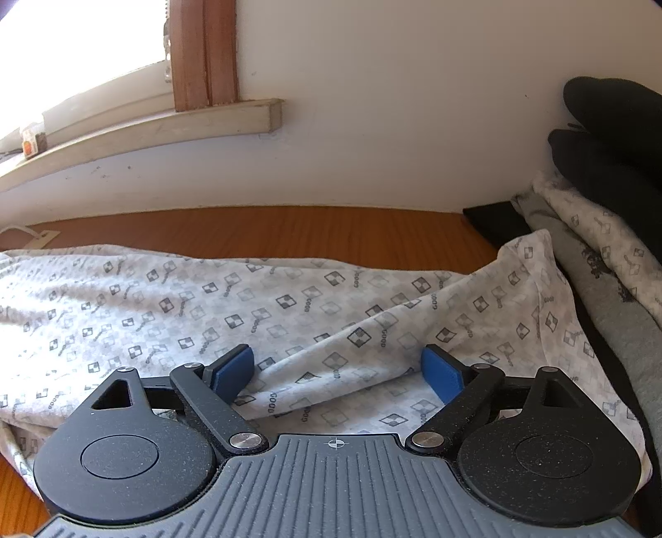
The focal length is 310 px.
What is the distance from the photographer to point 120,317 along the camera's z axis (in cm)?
16.7

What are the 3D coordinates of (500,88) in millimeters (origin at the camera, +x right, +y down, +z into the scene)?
(158, -185, 229)

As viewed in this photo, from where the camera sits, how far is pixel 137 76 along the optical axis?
299 millimetres

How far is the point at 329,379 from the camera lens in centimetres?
13.5

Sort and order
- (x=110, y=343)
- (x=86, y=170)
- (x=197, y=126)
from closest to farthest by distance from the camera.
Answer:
(x=110, y=343) → (x=197, y=126) → (x=86, y=170)

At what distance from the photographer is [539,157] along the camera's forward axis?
266 millimetres

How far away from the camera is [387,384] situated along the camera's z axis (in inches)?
5.46

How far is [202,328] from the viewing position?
0.16 meters

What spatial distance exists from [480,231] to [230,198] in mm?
262

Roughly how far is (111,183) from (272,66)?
9.65 inches

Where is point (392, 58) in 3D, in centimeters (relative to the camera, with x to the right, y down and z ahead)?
(4.8, -19.8, 22.4)

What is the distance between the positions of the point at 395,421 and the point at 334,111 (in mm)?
257

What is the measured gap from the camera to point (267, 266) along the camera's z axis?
0.20 metres

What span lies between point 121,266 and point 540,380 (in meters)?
0.27

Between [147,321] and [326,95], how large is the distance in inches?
9.34

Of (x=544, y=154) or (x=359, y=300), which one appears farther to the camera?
(x=544, y=154)

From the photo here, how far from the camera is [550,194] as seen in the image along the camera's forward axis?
247 mm

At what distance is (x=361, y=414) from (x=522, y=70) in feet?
1.08

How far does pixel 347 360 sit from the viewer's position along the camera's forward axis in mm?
144

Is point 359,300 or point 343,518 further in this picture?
point 359,300

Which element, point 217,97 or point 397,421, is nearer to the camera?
point 397,421

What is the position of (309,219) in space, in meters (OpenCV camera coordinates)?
(-0.027, -0.057, 0.292)

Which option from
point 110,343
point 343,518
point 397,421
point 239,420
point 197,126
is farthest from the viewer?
point 197,126
